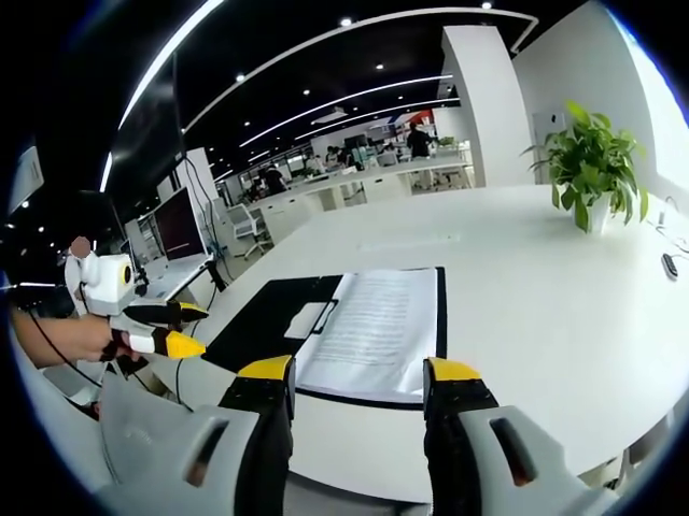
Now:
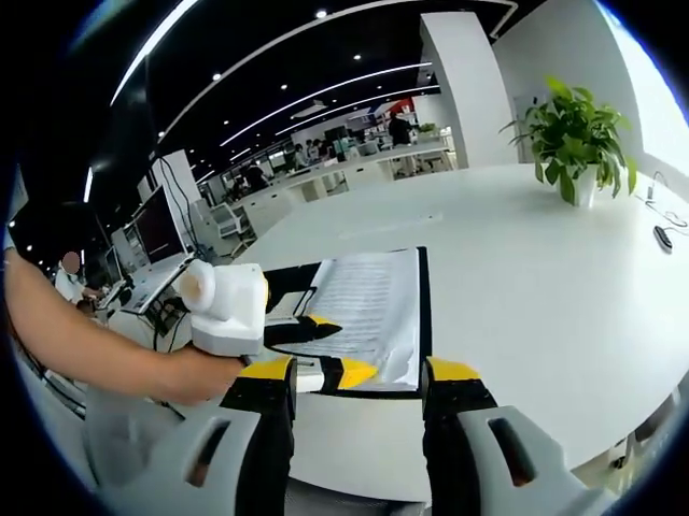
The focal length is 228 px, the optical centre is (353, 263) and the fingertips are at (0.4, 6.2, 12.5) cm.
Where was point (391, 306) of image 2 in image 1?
[410, 323]
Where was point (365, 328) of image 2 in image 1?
[385, 342]
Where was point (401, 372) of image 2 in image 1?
[418, 385]
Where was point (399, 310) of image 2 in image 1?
[418, 326]
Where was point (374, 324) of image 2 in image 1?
[394, 339]
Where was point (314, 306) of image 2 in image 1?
[336, 319]
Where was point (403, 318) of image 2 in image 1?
[420, 334]
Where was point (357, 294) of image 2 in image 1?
[378, 309]
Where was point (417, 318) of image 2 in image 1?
[433, 335]
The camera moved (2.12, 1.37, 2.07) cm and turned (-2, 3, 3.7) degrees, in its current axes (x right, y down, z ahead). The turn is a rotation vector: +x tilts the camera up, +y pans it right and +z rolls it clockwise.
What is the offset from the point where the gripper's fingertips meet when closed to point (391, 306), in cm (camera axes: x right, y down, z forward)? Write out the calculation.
Same point in image 1: (410, 323)
Lens distortion: small
Corrected for the turn = (410, 323) rotated by (2, -3, -3.7) degrees = (400, 311)
Parallax in x = 400 - 391 = 9 px, too small to triangulate
Depth by eye ≈ 32.4 cm
Right of the camera ≈ 5.5 cm
Down from the camera ≈ 6.4 cm
From the fingertips = (right, down, depth) - fingertips = (5.5, 6.4, 32.4) - (0.4, 6.2, 12.5) = (5.1, 0.2, 19.9) cm
Between the fingers? no
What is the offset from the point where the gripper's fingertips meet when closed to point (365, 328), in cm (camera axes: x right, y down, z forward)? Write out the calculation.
Same point in image 1: (385, 342)
Lens distortion: too large to triangulate
Depth by eye ≈ 30.2 cm
Right of the camera ≈ 1.6 cm
Down from the camera ≈ 8.9 cm
From the fingertips = (right, down, depth) - fingertips = (1.6, 8.9, 30.2) - (0.4, 6.2, 12.5) = (1.2, 2.7, 17.7) cm
Between the fingers? no
